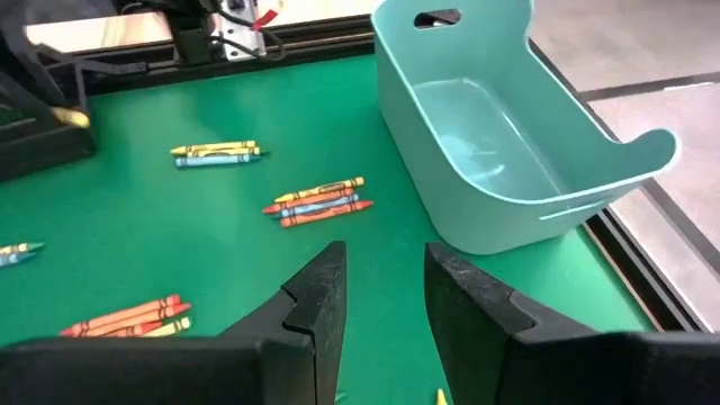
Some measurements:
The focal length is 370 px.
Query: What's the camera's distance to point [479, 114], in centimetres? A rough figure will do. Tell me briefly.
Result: Roughly 45 cm from the viewpoint.
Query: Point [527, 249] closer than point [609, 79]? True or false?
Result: true
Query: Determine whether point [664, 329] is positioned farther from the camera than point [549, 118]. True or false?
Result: false
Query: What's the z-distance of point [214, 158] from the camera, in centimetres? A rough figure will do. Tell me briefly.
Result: 40 cm from the camera.
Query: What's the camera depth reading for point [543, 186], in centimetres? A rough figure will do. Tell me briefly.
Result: Point [543, 186] sits about 39 cm away.
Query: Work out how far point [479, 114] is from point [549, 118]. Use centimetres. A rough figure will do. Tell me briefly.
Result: They're about 8 cm apart.
